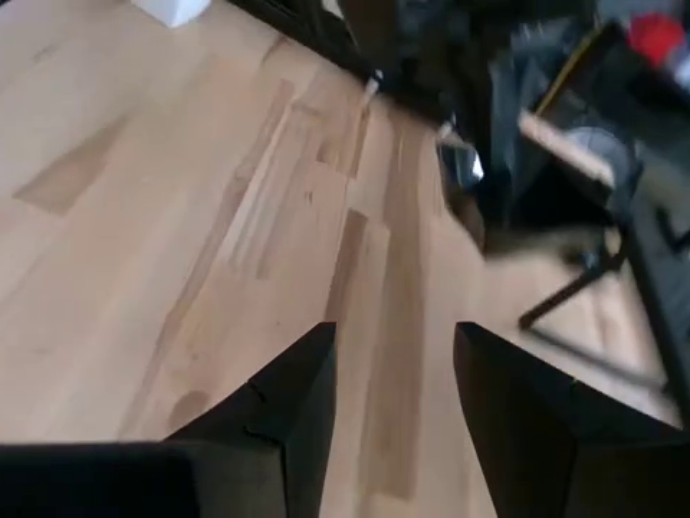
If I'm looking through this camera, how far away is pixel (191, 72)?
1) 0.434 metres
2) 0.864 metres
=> 1) 0.434 metres
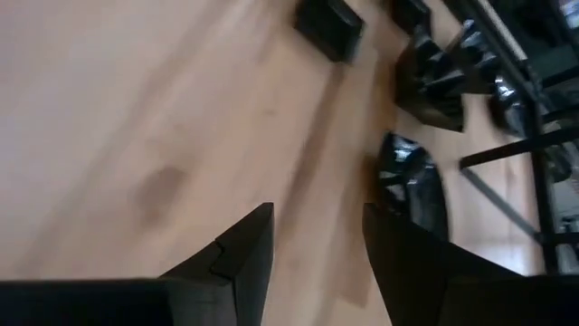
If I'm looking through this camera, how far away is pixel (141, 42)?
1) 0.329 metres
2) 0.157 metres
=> 2) 0.157 metres
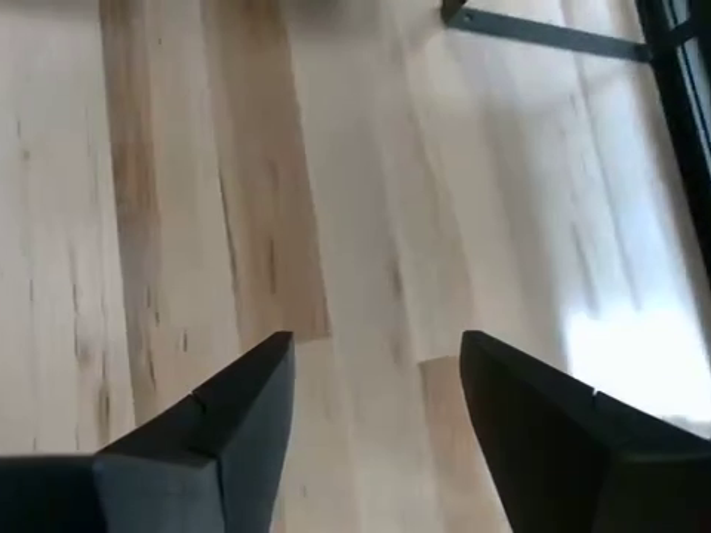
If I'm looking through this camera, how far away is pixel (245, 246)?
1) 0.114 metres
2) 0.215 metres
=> 2) 0.215 metres
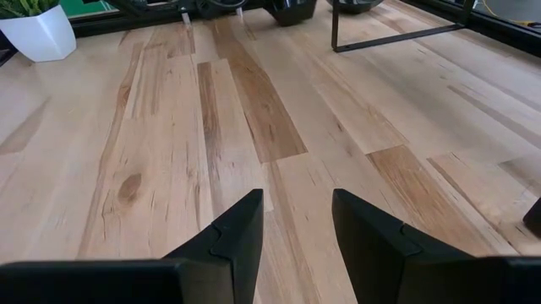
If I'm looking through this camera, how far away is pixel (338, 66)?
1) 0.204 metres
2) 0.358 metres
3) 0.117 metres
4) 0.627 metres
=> 2) 0.358 metres
